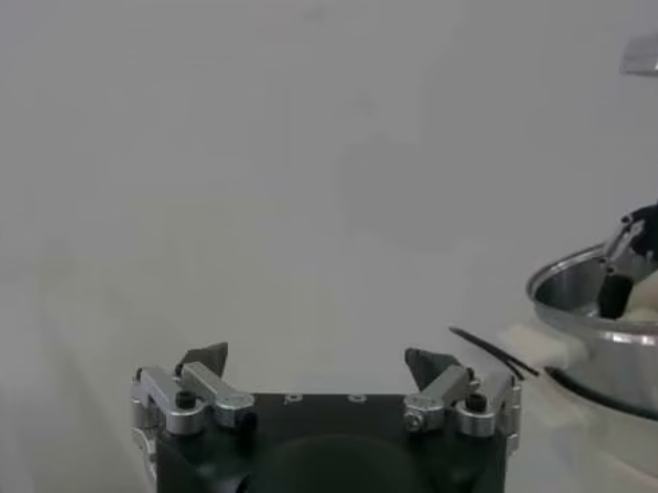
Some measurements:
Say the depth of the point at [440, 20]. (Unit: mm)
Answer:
Approximately 671 millimetres.
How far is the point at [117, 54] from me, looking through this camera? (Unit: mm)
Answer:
Around 680 millimetres.
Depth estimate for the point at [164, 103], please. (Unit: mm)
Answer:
Approximately 684 millimetres.
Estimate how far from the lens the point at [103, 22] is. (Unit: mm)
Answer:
That's 676 millimetres.
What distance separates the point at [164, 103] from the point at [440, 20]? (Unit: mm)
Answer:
They're about 438 millimetres apart.
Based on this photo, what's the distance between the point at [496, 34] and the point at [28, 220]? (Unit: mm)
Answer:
Roughly 791 millimetres.
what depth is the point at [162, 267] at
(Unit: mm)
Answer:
The depth is 701 millimetres.
